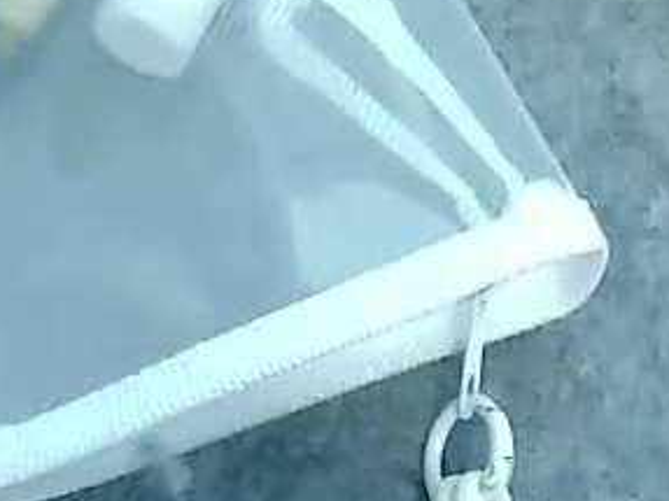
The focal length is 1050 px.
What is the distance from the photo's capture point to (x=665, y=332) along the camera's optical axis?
7.88 inches

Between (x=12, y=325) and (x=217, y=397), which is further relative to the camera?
(x=12, y=325)

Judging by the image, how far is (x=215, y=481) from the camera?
19.3 cm

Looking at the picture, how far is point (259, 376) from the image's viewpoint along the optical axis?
0.542 ft

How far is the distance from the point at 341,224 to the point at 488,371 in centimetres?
3.9

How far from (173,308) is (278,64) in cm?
5.6

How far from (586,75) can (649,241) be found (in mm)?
42

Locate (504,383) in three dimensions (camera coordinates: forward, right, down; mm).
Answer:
(198, 32, 25)

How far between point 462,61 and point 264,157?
48 millimetres

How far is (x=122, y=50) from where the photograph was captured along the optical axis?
0.224 metres

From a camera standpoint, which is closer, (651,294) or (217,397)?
(217,397)

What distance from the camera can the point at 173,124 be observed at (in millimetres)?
218

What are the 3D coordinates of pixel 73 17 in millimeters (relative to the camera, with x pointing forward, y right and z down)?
(227, -51, -46)

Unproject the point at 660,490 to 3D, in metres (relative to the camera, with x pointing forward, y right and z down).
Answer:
(0.185, 0.060, 0.044)

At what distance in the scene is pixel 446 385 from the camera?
198 millimetres

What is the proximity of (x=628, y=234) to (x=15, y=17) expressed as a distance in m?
0.130

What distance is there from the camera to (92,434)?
6.52 inches

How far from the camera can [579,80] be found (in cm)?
22.9

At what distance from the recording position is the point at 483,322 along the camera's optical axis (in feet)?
0.581
